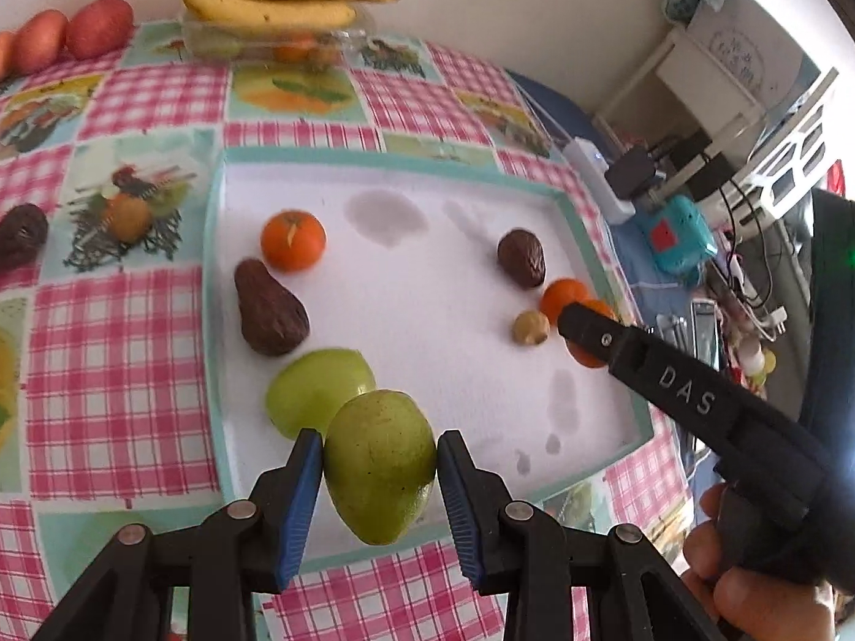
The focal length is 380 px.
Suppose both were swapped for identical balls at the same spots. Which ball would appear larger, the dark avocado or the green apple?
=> The green apple.
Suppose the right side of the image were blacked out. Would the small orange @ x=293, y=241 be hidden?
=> No.
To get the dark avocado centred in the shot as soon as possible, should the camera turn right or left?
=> Left.
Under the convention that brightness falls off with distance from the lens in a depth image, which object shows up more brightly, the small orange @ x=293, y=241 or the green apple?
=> The green apple.
